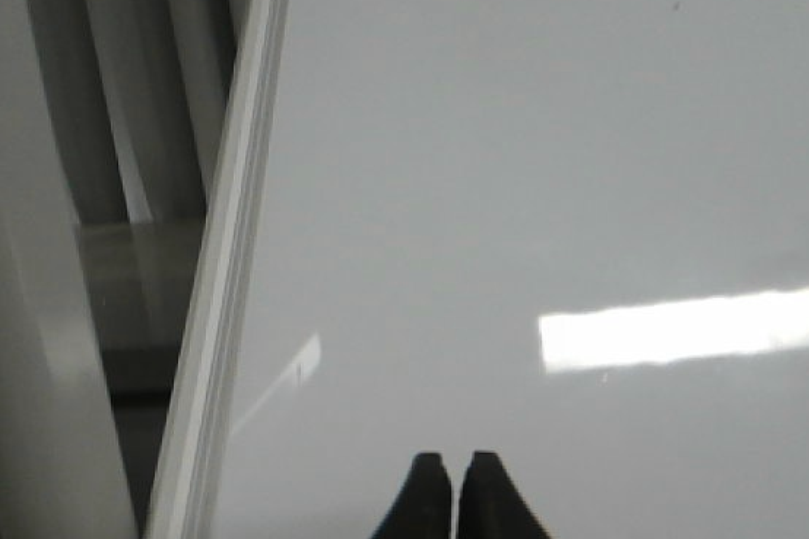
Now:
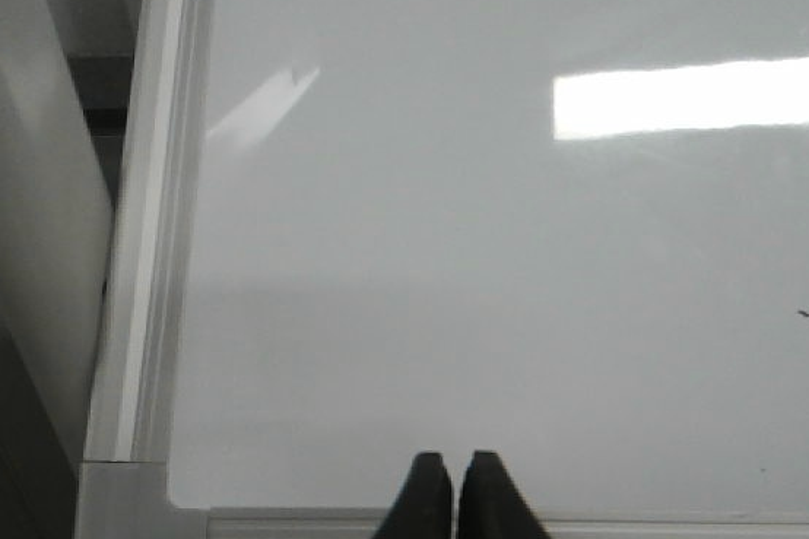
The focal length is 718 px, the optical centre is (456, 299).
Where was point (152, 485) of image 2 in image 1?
out of view
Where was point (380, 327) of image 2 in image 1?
out of view
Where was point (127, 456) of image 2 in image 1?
out of view
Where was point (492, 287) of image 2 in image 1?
out of view
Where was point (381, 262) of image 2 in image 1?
out of view
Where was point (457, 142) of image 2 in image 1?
hidden
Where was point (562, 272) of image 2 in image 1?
out of view
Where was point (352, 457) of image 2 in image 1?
out of view
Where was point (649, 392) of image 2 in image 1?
out of view
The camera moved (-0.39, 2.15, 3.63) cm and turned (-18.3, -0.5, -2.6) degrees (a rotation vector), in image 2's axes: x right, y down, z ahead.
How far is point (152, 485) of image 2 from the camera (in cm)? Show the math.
In image 1: out of view, so can't triangulate
Depth by eye ≈ 17.2 cm
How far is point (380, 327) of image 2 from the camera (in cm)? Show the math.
In image 1: out of view, so can't triangulate
Depth by eye ≈ 19.0 cm
